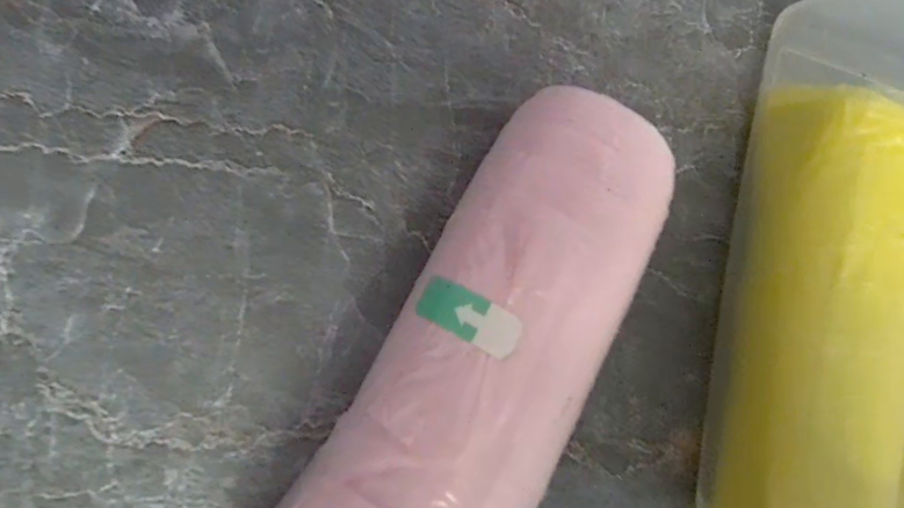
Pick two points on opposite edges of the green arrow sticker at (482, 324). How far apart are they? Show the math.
Physical span: about 2.6 cm
Edge pixels: (424, 290), (516, 344)
Span in pixels = sqrt((516 - 424)^2 + (344 - 290)^2) = 107 px
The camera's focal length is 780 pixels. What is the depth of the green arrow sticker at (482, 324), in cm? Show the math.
Depth = focal length * physical span / span in pixels = 780 * 2.6 / 107 = 19.0 cm
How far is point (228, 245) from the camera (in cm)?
19.7
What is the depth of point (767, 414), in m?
0.23
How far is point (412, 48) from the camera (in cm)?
21.8
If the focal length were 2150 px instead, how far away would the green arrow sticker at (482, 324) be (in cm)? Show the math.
Depth = focal length * physical span / span in pixels = 2150 * 2.6 / 107 = 52.2 cm
